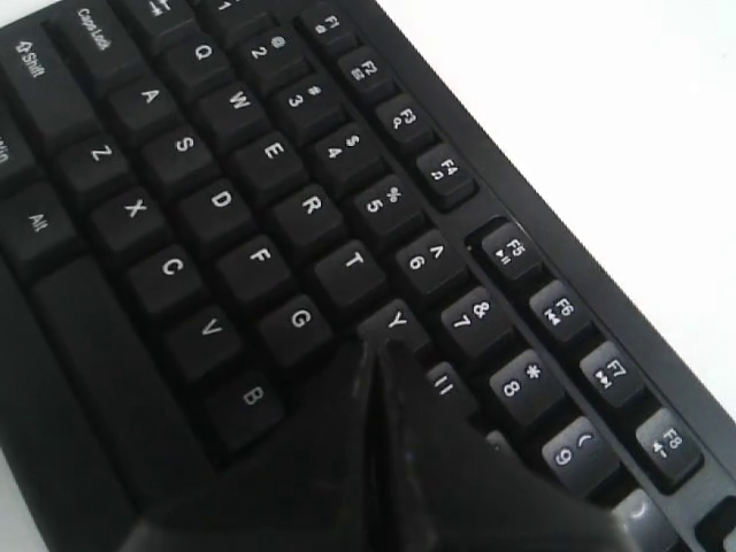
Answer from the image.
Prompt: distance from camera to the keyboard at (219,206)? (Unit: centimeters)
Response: Maybe 14.6 centimeters.

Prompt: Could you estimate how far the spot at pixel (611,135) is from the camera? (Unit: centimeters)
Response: Around 19.2 centimeters.

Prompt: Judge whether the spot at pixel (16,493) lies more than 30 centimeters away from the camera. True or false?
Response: false

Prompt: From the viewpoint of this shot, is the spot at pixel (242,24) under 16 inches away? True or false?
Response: true

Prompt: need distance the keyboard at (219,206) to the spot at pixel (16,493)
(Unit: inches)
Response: That's roughly 3.3 inches.

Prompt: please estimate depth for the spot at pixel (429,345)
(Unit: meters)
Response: Maybe 0.137 meters.

